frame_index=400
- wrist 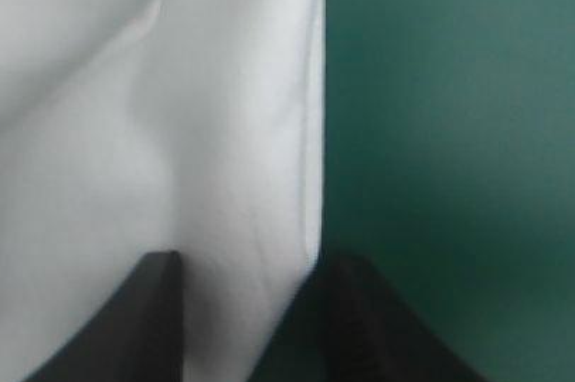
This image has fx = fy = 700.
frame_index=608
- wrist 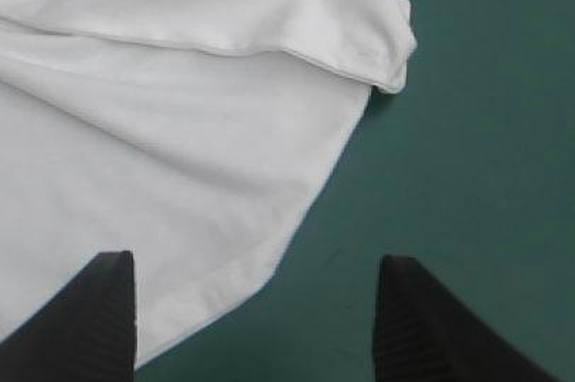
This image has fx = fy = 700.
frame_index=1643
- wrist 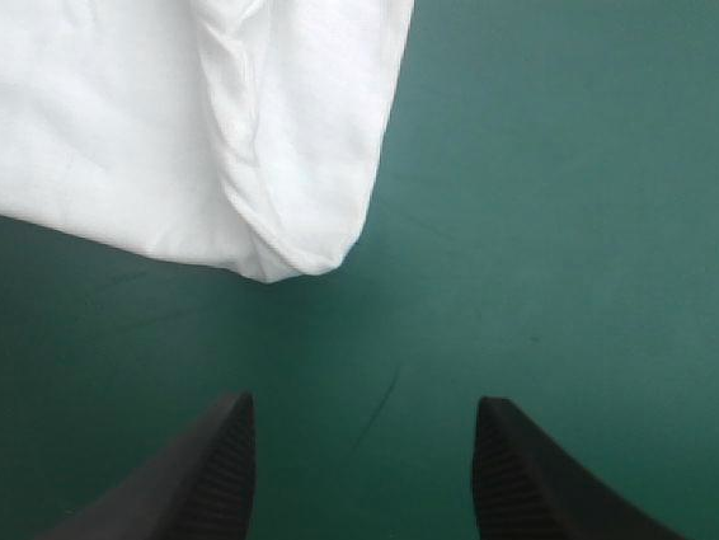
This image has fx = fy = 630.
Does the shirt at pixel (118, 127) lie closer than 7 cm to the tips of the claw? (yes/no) No
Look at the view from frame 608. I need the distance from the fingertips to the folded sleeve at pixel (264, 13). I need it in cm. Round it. 27
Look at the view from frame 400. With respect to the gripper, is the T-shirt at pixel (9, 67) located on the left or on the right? left
